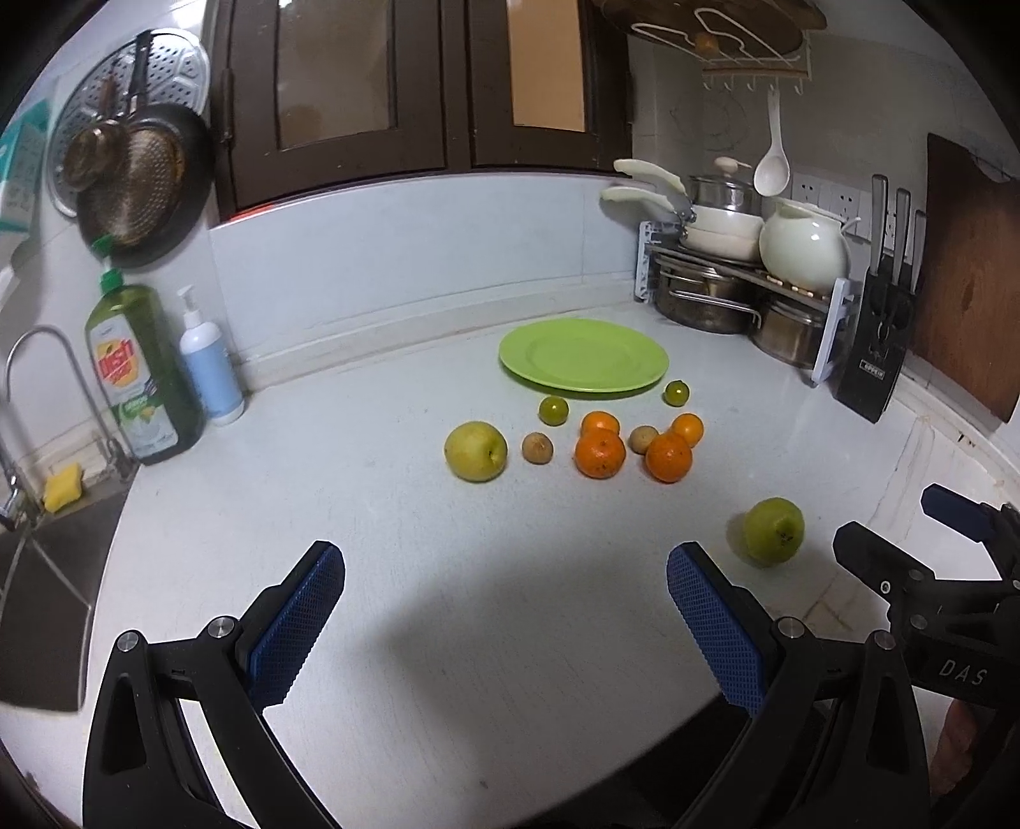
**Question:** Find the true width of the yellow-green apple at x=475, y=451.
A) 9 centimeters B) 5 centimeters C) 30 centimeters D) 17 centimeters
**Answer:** B) 5 centimeters

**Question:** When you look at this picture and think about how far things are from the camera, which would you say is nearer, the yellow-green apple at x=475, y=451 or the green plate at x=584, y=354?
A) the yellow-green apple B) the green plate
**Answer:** A) the yellow-green apple

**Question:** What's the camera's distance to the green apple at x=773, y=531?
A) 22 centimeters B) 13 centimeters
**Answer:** A) 22 centimeters

